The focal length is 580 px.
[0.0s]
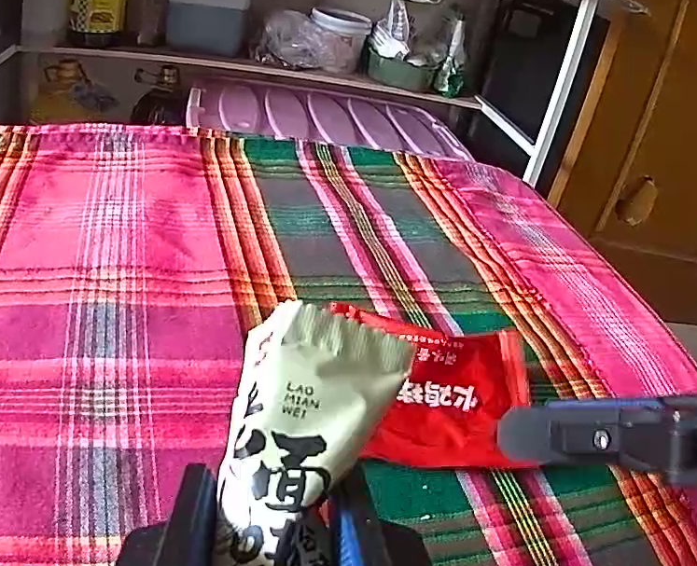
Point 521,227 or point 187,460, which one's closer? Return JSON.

{"estimate": "point 187,460"}

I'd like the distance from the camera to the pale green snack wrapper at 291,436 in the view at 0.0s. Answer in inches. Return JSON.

{"estimate_in": 3.8}

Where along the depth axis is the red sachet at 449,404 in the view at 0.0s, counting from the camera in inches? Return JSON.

{"estimate_in": 8.7}

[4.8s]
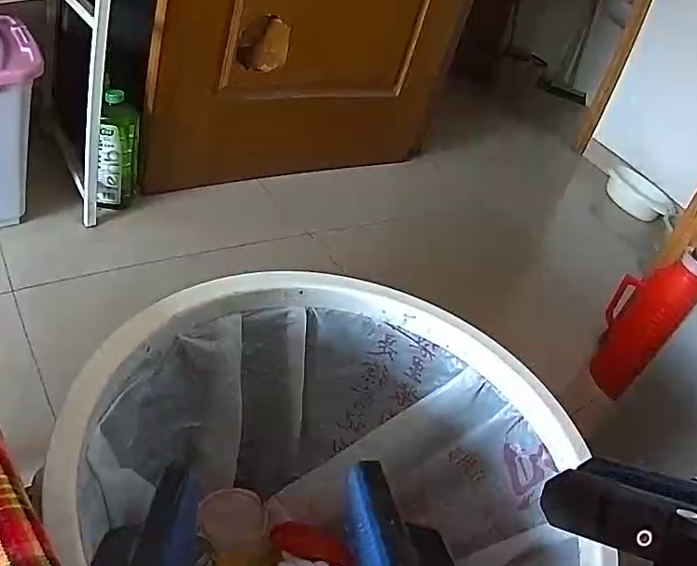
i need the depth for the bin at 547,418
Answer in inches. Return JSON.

{"estimate_in": 10.7}

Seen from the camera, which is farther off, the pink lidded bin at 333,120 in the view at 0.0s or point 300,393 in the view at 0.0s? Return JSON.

{"estimate": "pink lidded bin at 333,120 in the view at 0.0s"}

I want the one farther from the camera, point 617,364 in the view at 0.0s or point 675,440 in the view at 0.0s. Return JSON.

{"estimate": "point 617,364 in the view at 0.0s"}

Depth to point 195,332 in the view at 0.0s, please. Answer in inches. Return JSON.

{"estimate_in": 8.9}

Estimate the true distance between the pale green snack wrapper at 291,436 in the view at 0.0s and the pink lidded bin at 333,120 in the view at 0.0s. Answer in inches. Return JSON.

{"estimate_in": 40.4}

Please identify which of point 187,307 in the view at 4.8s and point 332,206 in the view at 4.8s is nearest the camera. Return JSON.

{"estimate": "point 187,307 in the view at 4.8s"}

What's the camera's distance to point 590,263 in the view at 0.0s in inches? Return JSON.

{"estimate_in": 14.9}

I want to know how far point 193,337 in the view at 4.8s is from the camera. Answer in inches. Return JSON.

{"estimate_in": 10.2}

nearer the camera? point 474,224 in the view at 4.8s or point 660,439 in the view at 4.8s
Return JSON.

{"estimate": "point 660,439 in the view at 4.8s"}

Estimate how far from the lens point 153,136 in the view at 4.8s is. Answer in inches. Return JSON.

{"estimate_in": 40.5}

